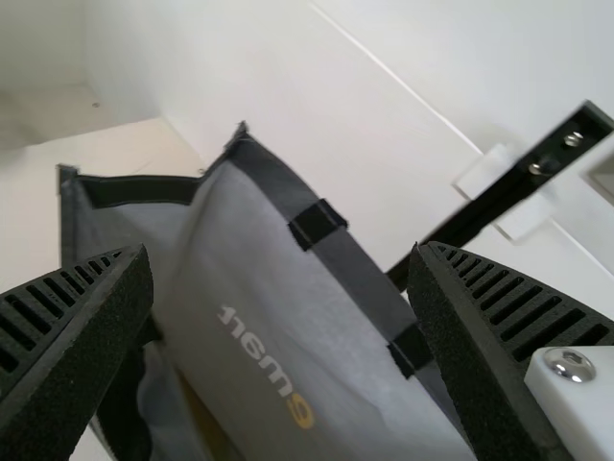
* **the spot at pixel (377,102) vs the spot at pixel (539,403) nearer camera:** the spot at pixel (539,403)
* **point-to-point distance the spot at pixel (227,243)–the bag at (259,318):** 0.077m
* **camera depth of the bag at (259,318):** 0.350m
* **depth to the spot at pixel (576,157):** 0.389m
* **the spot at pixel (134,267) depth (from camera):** 0.103m
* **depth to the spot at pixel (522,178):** 0.424m
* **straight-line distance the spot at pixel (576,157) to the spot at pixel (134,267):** 0.443m
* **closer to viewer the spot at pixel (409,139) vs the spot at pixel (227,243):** the spot at pixel (227,243)
